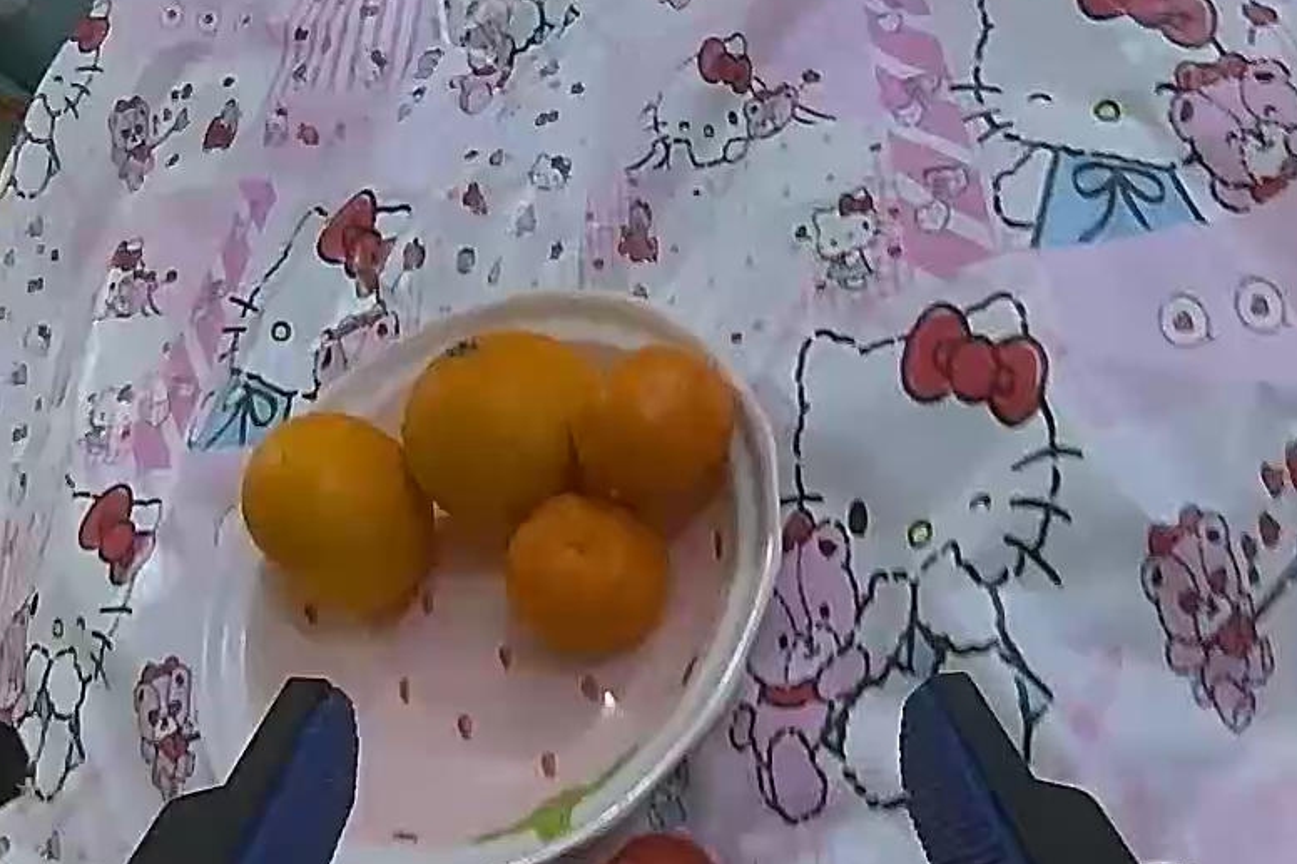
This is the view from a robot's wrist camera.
How far off is the smaller orange located at [587, 569] from whoever took this picture? Looks like 27.1 centimeters.
Can I get the width of the smaller orange located at [587, 569]? That'd be about 4.5 centimeters.
